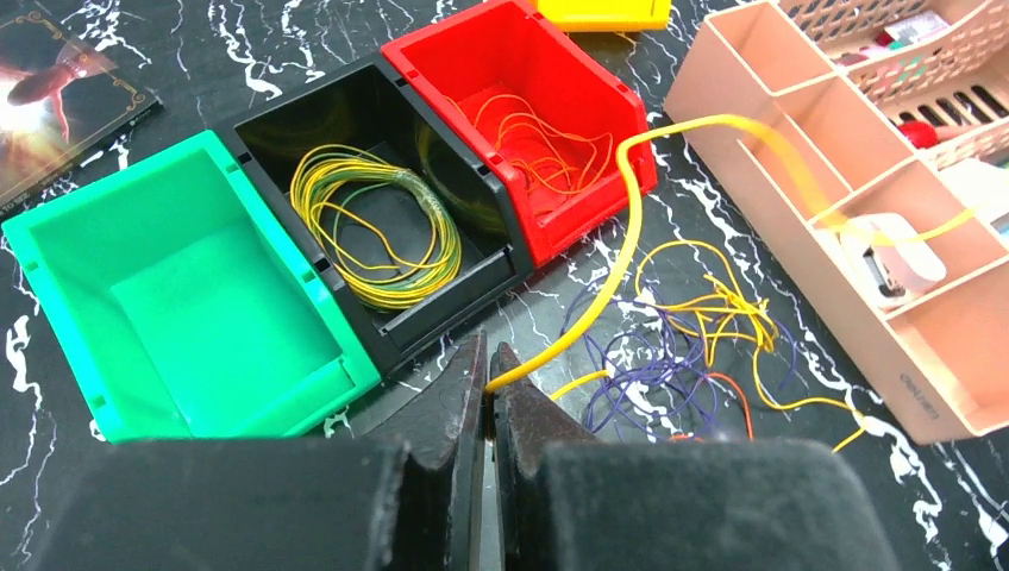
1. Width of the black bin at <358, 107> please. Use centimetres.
I'd estimate 11.8 cm.
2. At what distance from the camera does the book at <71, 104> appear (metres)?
It's about 0.404 m away.
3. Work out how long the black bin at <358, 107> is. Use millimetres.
Around 184 mm long.
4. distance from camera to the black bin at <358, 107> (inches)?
About 14.6 in.
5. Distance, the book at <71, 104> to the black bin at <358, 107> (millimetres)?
They're about 241 mm apart.
